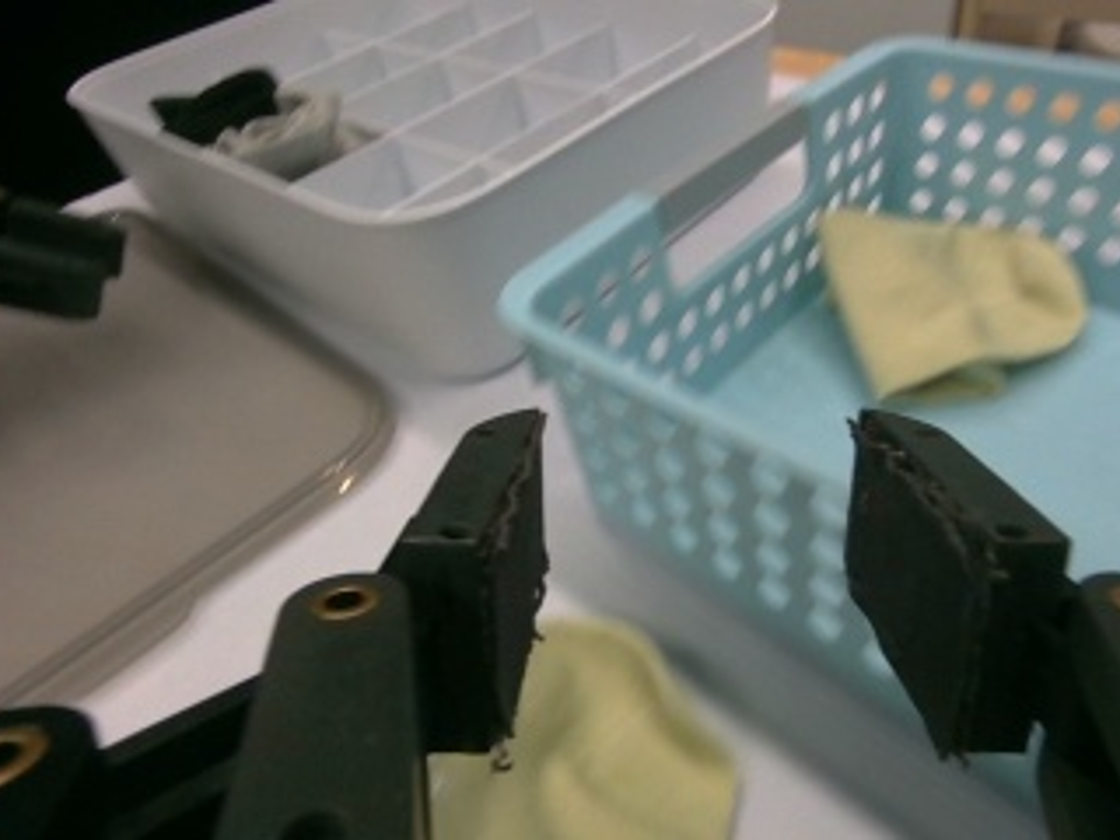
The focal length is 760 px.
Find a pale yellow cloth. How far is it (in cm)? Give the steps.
Location: (960, 295)
Opposite edges: (838, 304), (1086, 304)
Span in pixels = 1086 - 838 = 248 px
Real span: about 9.0 cm
Depth = focal length * real span / span in pixels = 760 * 9.0 / 248 = 27.6 cm
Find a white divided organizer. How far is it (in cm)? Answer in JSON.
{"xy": [530, 103], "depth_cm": 39.4}
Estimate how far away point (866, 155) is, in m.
0.30
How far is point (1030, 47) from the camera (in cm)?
161.2
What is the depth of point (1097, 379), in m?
0.26
